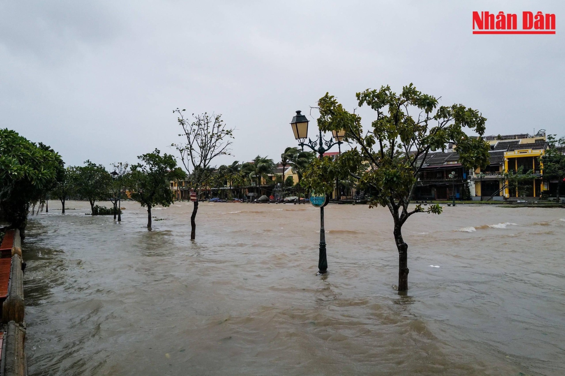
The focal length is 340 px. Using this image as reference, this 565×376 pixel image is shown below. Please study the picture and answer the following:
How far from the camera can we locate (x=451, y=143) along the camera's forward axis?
5.63 metres

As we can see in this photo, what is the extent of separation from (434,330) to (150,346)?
409cm

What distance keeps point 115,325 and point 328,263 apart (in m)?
6.24

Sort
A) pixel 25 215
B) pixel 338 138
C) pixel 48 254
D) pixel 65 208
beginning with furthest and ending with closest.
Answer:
pixel 65 208
pixel 25 215
pixel 48 254
pixel 338 138

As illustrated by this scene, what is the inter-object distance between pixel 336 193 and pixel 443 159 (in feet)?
64.0

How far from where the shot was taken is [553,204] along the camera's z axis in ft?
121

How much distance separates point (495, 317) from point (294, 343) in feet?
11.7

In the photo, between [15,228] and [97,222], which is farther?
[97,222]

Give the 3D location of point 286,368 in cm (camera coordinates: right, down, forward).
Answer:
(5, 214, 400)

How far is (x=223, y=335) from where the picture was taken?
4.93 metres

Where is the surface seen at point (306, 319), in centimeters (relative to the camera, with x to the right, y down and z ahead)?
(40, 216, 558)

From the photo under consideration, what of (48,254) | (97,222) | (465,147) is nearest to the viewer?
(465,147)

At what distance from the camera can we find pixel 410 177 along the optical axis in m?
5.09

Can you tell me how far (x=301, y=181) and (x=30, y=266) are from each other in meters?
8.52

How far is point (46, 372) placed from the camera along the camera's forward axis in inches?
153

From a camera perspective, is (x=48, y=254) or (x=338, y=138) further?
(x=48, y=254)

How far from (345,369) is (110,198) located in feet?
111

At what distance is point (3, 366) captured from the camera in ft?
9.10

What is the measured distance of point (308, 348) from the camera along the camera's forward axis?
177 inches

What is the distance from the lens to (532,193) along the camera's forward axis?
45688mm

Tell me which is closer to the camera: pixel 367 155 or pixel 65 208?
pixel 367 155

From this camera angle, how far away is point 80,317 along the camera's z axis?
224 inches

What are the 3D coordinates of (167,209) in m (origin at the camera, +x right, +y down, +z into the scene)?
(-16.99, 3.18, 50.22)
